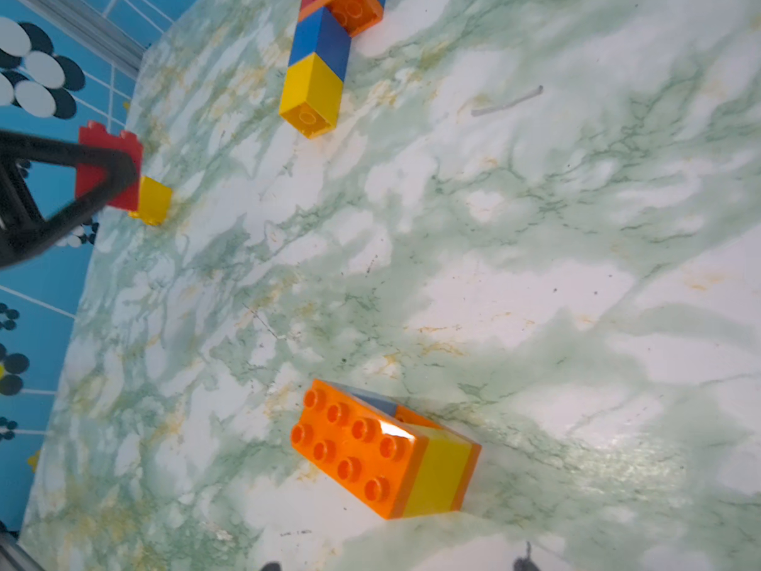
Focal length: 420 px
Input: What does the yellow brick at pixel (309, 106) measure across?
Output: I'd estimate 4.2 cm.
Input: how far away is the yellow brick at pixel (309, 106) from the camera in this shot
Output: Close to 30.7 cm.
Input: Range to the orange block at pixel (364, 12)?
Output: Maybe 31.6 cm.
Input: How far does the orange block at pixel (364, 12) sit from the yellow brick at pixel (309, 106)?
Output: About 8.1 cm apart.
